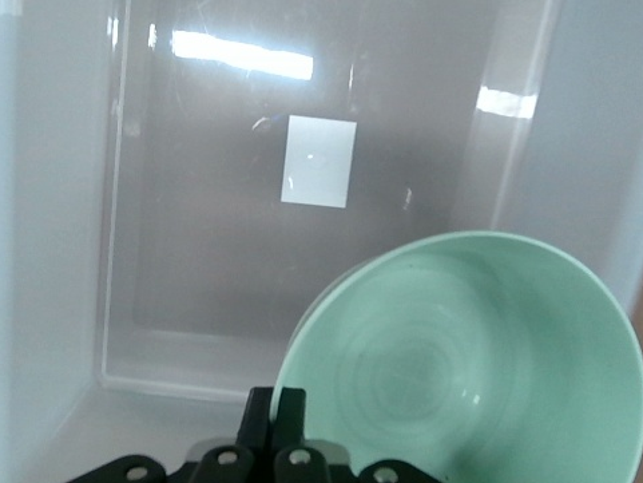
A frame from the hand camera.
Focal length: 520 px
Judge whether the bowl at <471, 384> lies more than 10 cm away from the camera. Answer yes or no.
Yes
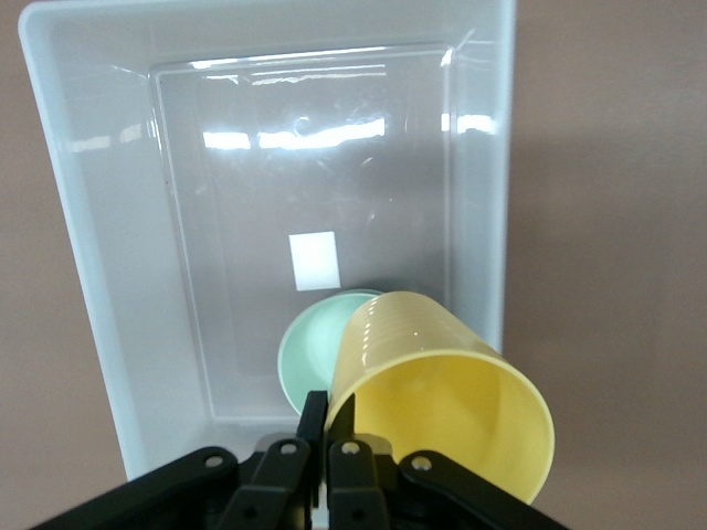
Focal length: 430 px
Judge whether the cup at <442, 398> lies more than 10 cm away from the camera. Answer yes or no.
Yes
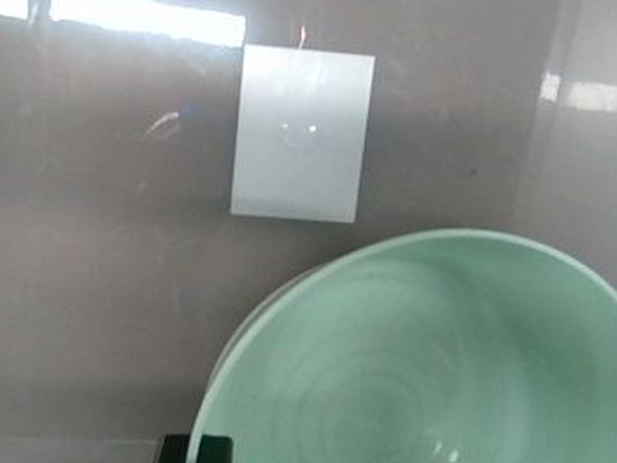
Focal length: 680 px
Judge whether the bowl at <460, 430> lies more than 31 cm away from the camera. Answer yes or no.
No
